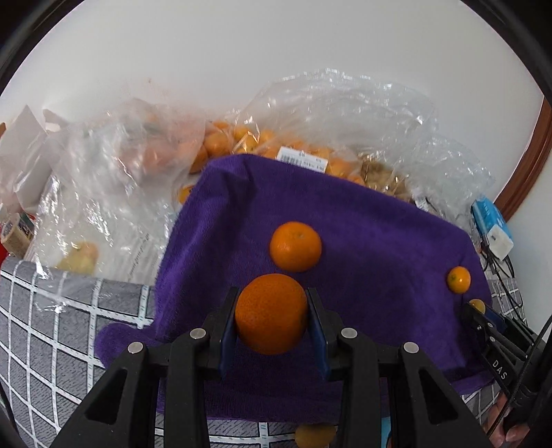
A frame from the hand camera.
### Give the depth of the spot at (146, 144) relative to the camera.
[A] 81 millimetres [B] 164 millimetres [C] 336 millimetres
B

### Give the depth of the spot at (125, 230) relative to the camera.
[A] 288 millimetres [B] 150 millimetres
B

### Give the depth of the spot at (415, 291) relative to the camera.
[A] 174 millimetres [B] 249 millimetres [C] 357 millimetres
A

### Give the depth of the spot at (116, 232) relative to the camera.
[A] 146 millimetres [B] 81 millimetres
A

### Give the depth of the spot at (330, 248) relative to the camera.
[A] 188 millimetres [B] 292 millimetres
A

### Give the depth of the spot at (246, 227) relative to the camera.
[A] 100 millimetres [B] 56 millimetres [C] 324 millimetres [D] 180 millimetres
D

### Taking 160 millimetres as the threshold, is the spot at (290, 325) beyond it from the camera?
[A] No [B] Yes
A

